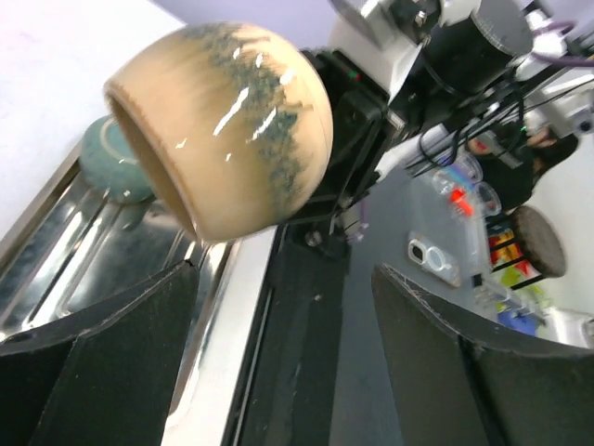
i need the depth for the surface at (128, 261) about 46.5 cm
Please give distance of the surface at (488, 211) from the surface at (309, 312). about 69.0 cm
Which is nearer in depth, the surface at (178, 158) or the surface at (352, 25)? the surface at (178, 158)
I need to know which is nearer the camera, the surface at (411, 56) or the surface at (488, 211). the surface at (411, 56)
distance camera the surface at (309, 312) about 58.4 cm
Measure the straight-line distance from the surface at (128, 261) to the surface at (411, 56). about 40.6 cm
